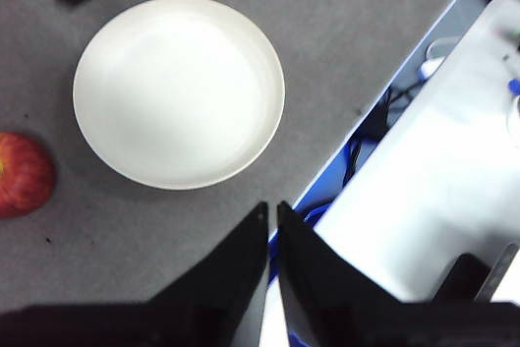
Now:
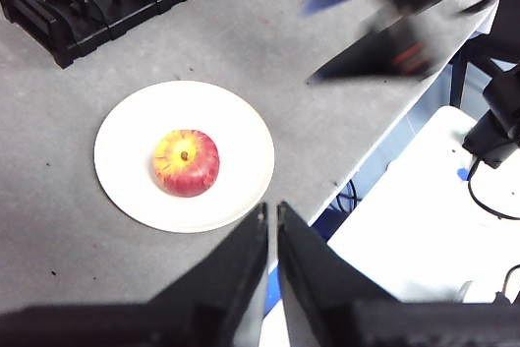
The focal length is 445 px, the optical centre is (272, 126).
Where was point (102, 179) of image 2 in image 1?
[86, 133]
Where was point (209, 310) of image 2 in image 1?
on the gripper
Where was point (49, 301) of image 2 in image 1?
[48, 270]
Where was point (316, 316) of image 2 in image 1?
on the gripper
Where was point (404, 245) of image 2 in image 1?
[439, 181]
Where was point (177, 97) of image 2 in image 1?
[164, 20]
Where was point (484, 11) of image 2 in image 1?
out of view
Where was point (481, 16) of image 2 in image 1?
out of view
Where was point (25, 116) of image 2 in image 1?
out of view
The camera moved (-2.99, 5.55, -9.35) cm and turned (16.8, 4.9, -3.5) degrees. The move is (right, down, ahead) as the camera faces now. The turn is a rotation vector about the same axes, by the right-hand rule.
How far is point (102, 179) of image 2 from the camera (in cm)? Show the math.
Match in image 1: (86, 133)
Lens distortion: small
Without the rotation = (86, 133) rotated by (-16.8, -4.9, 3.5) degrees = (25, 257)
Parallax in y = 257 - 179 = 78 px
Pixels from centre = 257 - 126 = 131 px
Depth = (focal length * move down - pixels from centre * move ahead) / parallax = (445 * 5.55 - 131 * (-9.35)) / 78 = (2469.75 - (-1224.85)) / 78 = 3694.6 / 78 = 47.4 cm
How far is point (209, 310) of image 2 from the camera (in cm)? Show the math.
Match in image 1: it moves with the camera, so can't triangulate
Depth ≈ 6.5 cm
